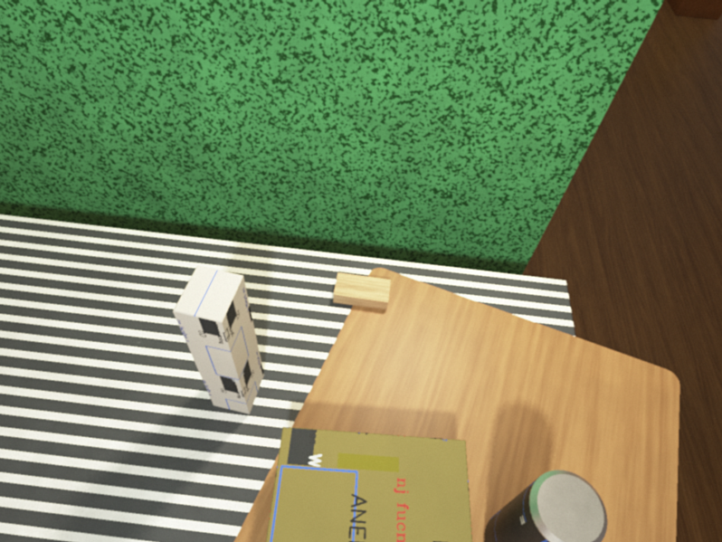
The spot at pixel (349,480) closer than the block near (362,290)?
a: No
b: Yes
Answer: b
Find the distance between the block near (362,290) and the spot at pixel (649,487).
a: 4.7 cm
b: 17.8 cm
c: 9.2 cm
d: 34.5 cm
Answer: d
Where along the depth axis is the box near (222,337), counting from the camera?
a: 78.6 cm
b: 111.2 cm
c: 39.2 cm
d: 55.5 cm
Answer: c
the spot at pixel (649,487) or the spot at pixel (213,184) nearer to camera
a: the spot at pixel (213,184)
b: the spot at pixel (649,487)
Answer: b
How far would I have to move to get from the spot at pixel (599,490) to the box near (222,337) in a straight line?
a: 59.4 cm
b: 38.0 cm
Answer: b
How much distance separates the camera from the spot at pixel (599,490)?
a: 32.2 cm
b: 48.9 cm
Answer: b
